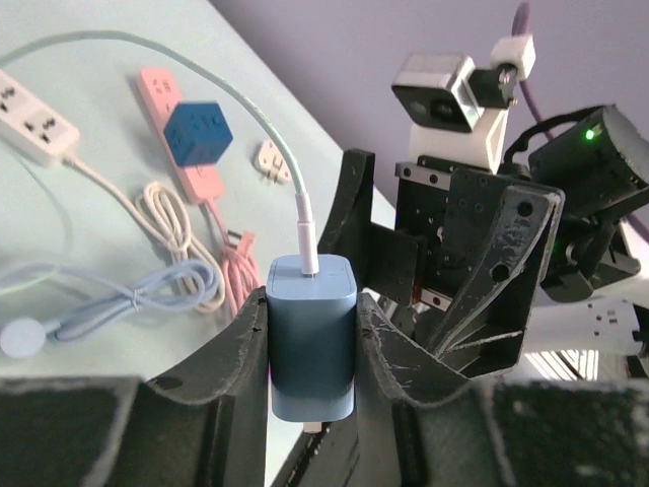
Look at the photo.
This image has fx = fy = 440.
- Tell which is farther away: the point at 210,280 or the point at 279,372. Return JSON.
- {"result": "point at 210,280"}
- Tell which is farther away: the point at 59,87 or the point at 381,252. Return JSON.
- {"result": "point at 59,87"}
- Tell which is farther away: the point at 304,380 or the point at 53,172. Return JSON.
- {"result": "point at 53,172"}
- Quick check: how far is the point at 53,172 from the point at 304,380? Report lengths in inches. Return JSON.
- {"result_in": 19.4}
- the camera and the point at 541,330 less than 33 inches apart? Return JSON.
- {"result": true}
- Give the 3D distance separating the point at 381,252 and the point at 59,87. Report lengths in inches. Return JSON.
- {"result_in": 19.2}
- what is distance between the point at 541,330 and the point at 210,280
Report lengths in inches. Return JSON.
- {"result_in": 15.7}
